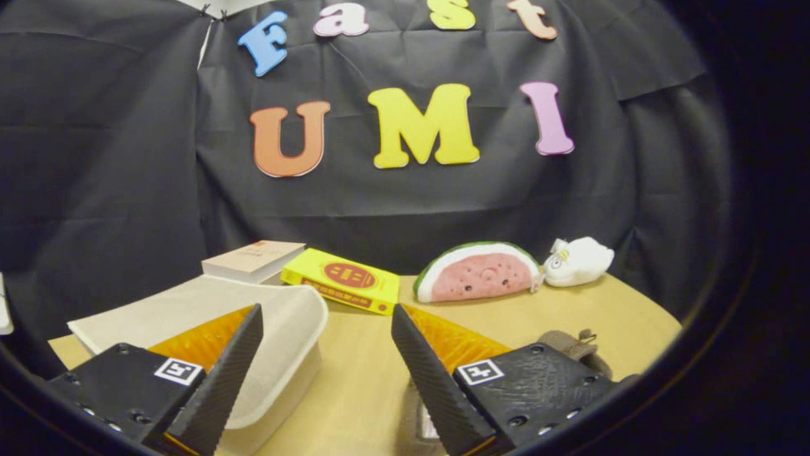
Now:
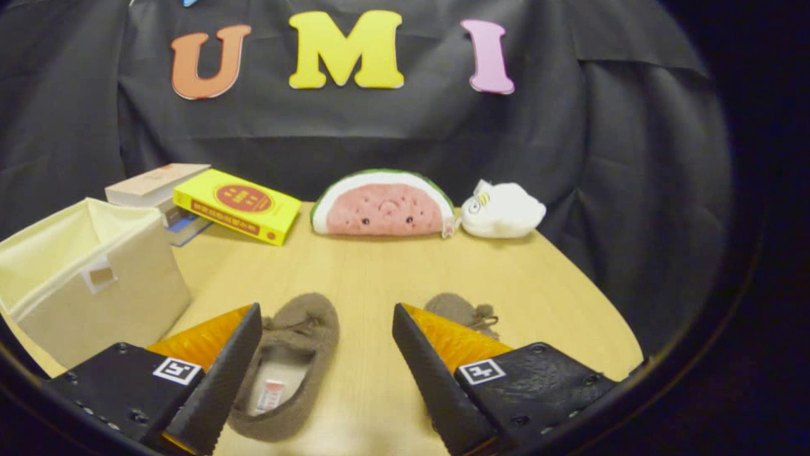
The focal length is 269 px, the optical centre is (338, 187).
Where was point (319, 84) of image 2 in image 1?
[403, 163]
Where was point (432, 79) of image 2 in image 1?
[504, 149]
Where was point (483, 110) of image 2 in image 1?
[549, 171]
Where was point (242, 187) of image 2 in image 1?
[345, 265]
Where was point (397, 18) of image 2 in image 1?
[466, 91]
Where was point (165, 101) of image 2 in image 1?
[247, 176]
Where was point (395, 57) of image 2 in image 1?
[469, 132]
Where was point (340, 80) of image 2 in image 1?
[422, 158]
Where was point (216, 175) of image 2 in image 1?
[317, 254]
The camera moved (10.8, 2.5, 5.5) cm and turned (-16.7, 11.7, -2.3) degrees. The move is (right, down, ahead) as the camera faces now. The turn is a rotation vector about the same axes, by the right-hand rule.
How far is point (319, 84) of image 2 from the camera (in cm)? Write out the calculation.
Same point in image 1: (403, 163)
Lens distortion: too large to triangulate
Estimated depth ≈ 73.9 cm
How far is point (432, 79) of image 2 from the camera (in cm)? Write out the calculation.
Same point in image 1: (504, 149)
Lens distortion: too large to triangulate
Estimated depth ≈ 69.7 cm
